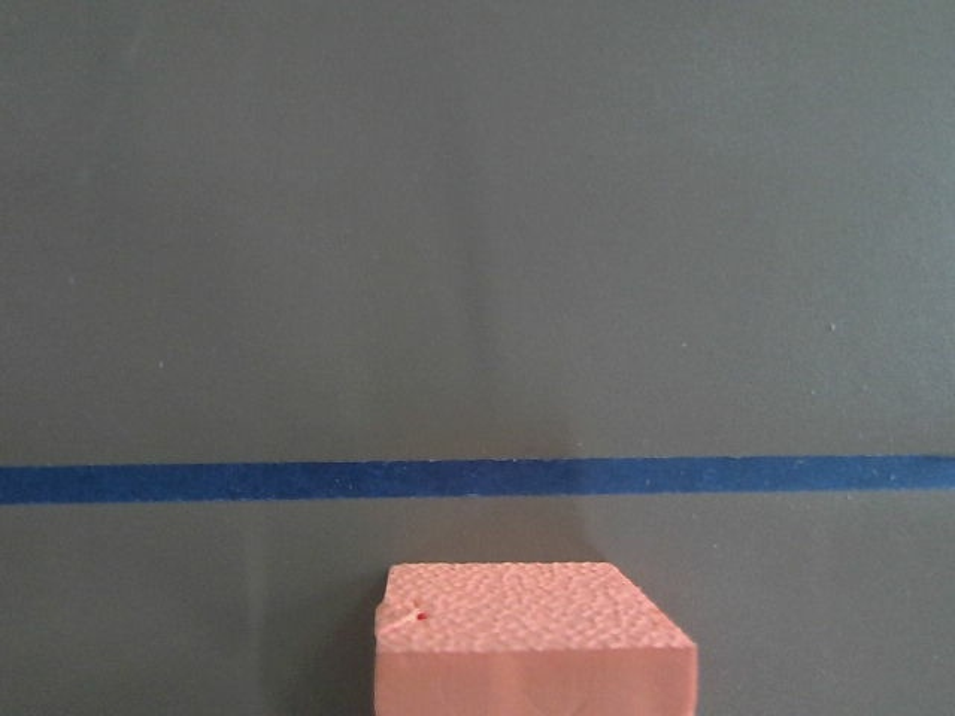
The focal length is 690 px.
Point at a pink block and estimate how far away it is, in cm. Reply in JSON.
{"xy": [479, 640], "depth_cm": 13.2}
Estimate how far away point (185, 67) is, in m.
0.185
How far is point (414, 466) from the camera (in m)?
0.185
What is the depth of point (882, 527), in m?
0.194
